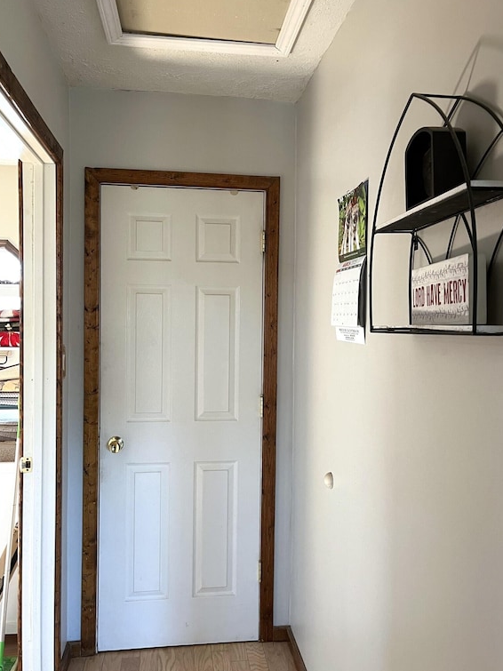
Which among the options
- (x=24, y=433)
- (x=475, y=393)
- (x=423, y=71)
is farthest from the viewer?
(x=24, y=433)

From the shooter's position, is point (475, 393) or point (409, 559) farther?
point (409, 559)

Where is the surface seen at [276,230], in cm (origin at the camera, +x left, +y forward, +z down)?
(-11, 236, -45)

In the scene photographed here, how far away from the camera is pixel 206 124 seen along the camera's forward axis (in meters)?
2.32

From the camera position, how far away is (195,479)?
237cm

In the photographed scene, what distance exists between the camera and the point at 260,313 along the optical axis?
2.39 meters

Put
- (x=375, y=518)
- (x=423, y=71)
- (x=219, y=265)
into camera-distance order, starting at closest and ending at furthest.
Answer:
(x=423, y=71) < (x=375, y=518) < (x=219, y=265)

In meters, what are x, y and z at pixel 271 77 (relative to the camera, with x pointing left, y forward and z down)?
(-0.08, 2.14, -0.99)

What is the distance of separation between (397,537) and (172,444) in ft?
4.18

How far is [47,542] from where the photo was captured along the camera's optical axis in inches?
79.3

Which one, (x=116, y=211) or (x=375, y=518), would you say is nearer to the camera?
(x=375, y=518)

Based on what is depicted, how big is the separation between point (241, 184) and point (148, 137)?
42cm

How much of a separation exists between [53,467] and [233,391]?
0.78 meters

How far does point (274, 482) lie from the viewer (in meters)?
2.39

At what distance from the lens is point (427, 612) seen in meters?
1.12

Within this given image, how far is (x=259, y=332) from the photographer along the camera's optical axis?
7.85 ft

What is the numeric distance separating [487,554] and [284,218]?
1732 mm

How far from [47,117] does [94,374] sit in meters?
0.98

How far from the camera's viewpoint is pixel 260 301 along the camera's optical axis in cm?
239

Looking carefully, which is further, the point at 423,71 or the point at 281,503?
the point at 281,503

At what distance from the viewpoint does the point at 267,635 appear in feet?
7.89

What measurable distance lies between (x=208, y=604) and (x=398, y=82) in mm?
2144

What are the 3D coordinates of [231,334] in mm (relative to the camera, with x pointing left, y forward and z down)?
(86, 2378, -4)
